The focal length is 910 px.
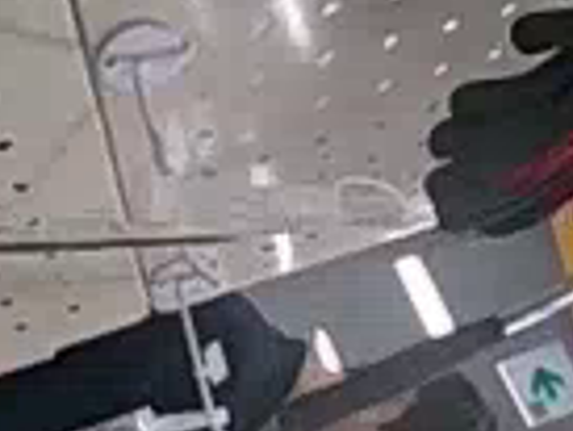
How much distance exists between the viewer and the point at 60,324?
0.49m

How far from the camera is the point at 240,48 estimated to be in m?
0.36

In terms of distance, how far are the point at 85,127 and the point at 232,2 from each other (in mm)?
80

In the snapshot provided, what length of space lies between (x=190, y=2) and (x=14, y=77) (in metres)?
0.07

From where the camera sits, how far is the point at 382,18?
1.250 ft

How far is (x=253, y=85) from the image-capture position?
38.7 cm

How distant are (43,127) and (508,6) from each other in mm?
207

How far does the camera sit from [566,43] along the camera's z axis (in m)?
0.30

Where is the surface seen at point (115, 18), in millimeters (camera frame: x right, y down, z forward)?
(-61, -70, 330)

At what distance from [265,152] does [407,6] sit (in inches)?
3.81

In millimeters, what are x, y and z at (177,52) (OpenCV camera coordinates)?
(-41, -62, 351)

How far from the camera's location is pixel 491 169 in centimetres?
30.7

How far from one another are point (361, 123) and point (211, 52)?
104 mm

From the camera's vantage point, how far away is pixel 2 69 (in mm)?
329

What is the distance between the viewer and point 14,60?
32.9 cm

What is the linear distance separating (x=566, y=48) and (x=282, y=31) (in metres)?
0.12

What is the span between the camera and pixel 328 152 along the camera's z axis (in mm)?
448

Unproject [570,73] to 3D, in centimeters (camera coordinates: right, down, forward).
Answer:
(9.6, -4.8, 30.8)
